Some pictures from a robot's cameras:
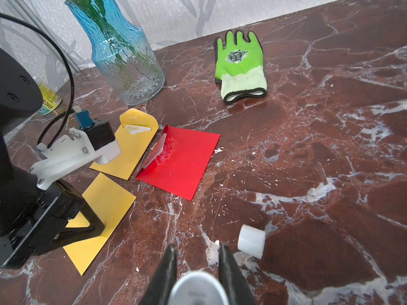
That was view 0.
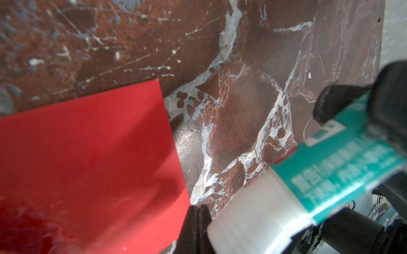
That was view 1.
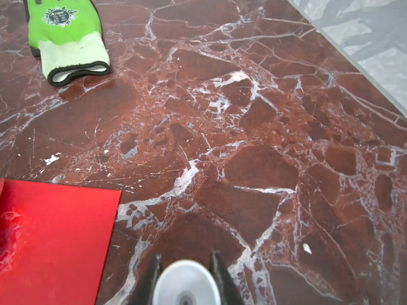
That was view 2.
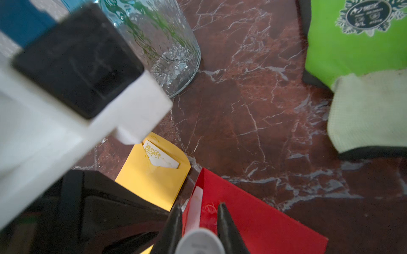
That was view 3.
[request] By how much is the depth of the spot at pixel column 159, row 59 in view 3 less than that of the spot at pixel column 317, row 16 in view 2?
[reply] 9.8 inches
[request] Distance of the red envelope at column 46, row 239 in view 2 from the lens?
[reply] 5.3 inches
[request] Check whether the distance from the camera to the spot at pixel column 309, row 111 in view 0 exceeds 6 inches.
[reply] yes
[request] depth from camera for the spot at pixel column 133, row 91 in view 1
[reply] 3.2 inches
